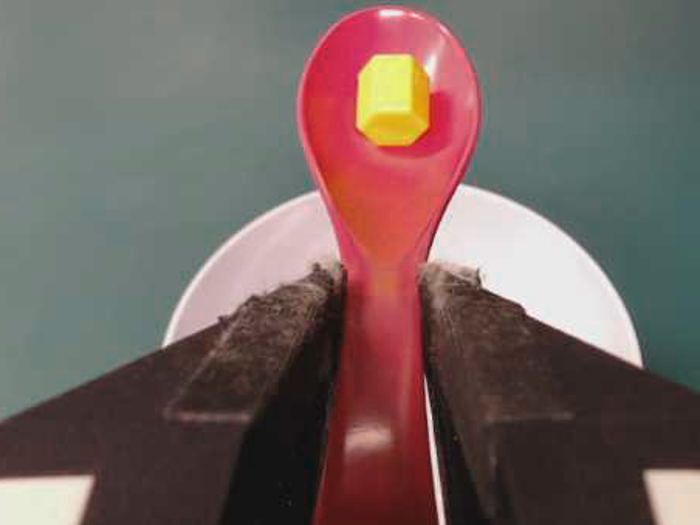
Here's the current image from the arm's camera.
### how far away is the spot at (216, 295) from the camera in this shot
348 mm

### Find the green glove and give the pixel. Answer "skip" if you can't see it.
skip

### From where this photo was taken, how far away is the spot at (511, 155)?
464 mm

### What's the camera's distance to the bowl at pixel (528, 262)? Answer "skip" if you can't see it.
366 mm

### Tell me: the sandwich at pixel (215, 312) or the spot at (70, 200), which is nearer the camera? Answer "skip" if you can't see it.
skip

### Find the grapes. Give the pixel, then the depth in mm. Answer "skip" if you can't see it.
skip

